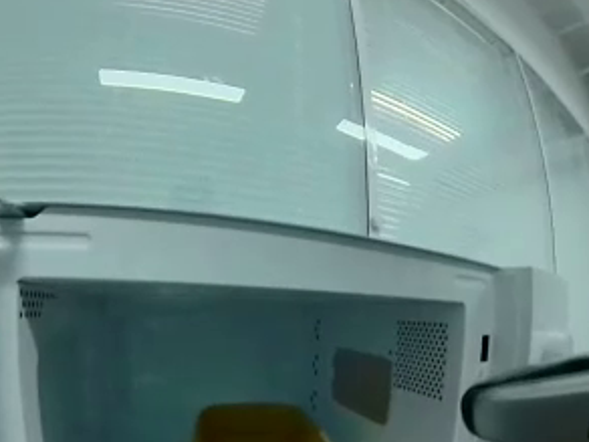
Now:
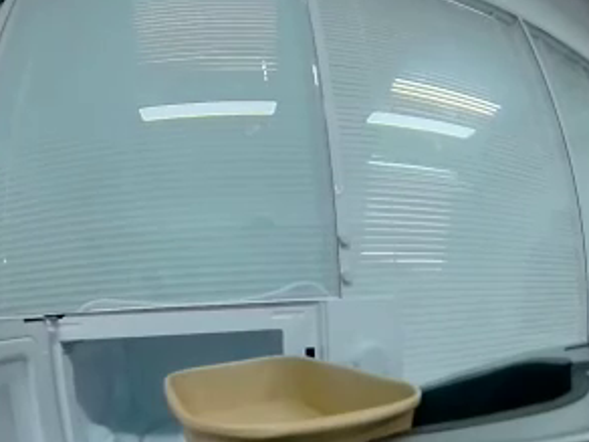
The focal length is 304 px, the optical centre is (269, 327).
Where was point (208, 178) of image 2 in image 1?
[221, 121]
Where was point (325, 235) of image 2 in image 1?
[349, 216]
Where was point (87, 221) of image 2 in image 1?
[44, 144]
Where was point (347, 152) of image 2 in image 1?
[372, 133]
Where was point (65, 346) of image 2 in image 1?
[26, 296]
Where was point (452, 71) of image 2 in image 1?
[459, 84]
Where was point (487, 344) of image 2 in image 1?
hidden
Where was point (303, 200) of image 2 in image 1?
[328, 172]
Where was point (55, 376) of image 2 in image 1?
out of view
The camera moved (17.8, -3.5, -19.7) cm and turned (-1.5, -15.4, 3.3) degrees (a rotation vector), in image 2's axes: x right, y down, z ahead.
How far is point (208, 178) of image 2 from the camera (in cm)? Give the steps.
In image 1: (221, 121)
Lens distortion: too large to triangulate
Depth ≈ 71.8 cm
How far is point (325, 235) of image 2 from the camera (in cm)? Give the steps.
In image 1: (349, 216)
Lens distortion: small
Without the rotation = (349, 216) rotated by (1.5, 15.4, -3.3) degrees = (439, 186)
Shift in x = 439 - 325 = 114 px
Pixels from centre = 439 - 269 = 170 px
Depth = (focal length × move right - pixels from centre × move ahead) / shift = (304 × 17.8 - 170 × (-19.7)) / 114 = (5411.2 - (-3349)) / 114 = 8760.2 / 114 = 76.8 cm
